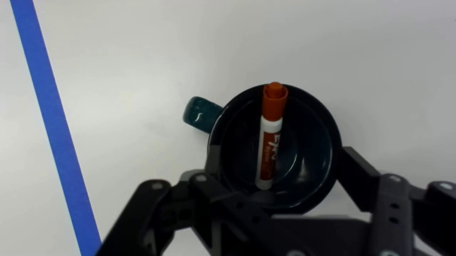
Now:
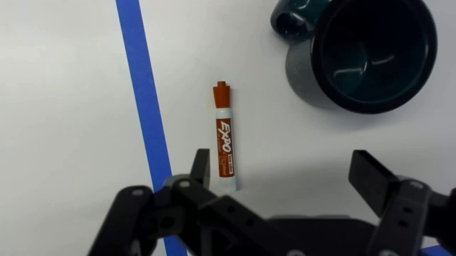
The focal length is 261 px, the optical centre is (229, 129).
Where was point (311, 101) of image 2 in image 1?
hidden
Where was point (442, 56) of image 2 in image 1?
[380, 125]
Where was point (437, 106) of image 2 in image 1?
hidden
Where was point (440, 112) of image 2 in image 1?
hidden
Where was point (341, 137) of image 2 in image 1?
hidden
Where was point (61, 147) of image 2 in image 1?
out of view
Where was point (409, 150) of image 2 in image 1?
hidden
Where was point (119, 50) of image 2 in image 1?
[50, 173]
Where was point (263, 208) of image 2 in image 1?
out of view
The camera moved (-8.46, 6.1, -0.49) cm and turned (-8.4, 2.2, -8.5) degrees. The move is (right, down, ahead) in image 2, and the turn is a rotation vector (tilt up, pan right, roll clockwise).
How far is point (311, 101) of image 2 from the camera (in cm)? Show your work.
In image 1: hidden, so can't triangulate
Estimated depth ≈ 28.0 cm
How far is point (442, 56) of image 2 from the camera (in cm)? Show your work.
In image 1: (380, 125)
Lens distortion: small
Corrected for the turn = (380, 125) rotated by (8.4, -2.2, 8.5) degrees = (370, 108)
Parallax in x = 370 − 442 = -72 px
Pixels from centre = 370 − 229 = 141 px
Depth = (focal length × move right − pixels from centre × move ahead) ÷ parallax = (261 × (-8.46) − 141 × (-0.49)) ÷ (-72) = (-2208.06 − (-69.09)) ÷ (-72) = -2138.97 ÷ (-72) = 29.7 cm
